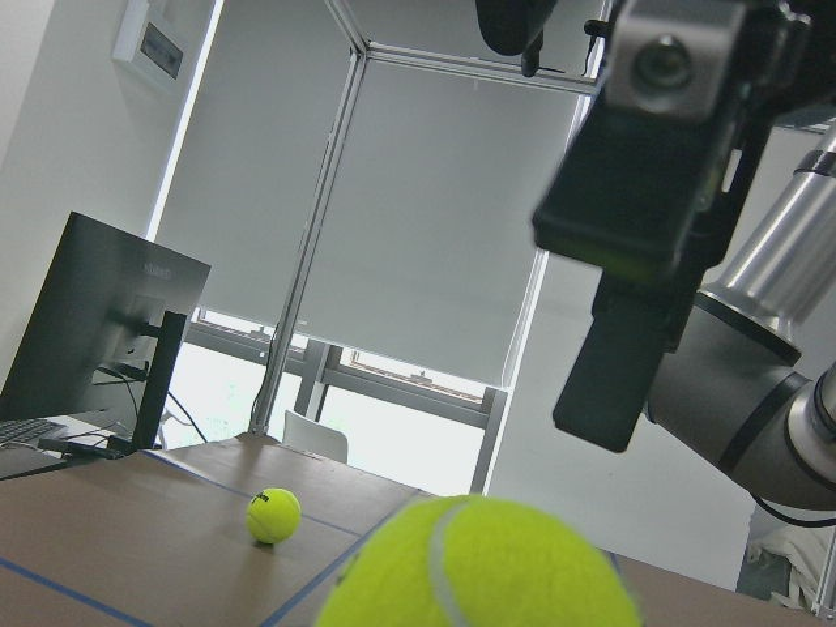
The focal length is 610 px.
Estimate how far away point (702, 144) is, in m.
0.096
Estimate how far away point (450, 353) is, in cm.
252.9
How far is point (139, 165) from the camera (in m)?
2.597
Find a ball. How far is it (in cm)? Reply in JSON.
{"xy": [457, 561], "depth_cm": 12.4}
